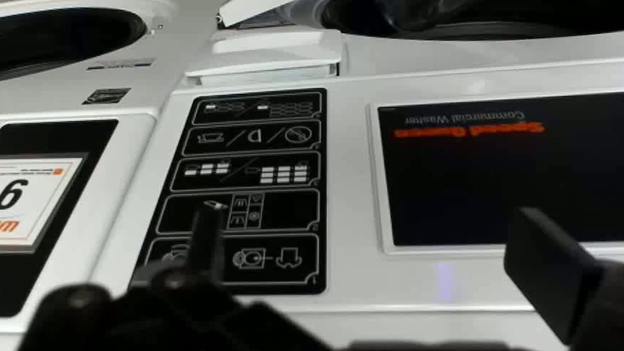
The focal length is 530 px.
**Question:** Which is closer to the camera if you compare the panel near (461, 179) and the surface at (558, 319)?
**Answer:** The surface at (558, 319)

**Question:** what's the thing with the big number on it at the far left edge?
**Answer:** a white label or sign on a black panel

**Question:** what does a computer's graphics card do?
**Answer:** it handles drawing the images that get shown on the screen.

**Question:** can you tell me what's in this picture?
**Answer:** it's an upside-down close-up of white commercial washers with black panels, with dark gripper parts blurred at the bottom.

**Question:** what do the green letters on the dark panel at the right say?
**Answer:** they're orange-red, not green, and say speed queen

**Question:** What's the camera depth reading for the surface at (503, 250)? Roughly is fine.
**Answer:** 0.27 metres

